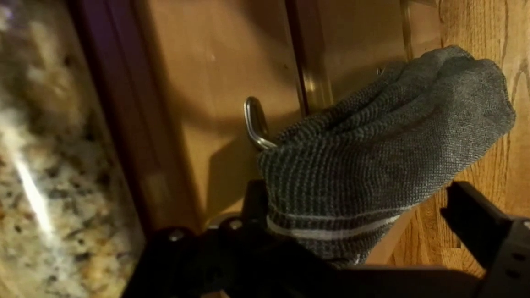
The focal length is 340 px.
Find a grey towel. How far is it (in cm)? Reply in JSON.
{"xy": [363, 159], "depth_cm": 20.7}
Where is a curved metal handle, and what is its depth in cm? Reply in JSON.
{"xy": [257, 131], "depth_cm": 19.9}
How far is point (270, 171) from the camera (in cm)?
18.2
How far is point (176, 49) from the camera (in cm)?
15.6
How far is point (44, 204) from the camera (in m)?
0.091
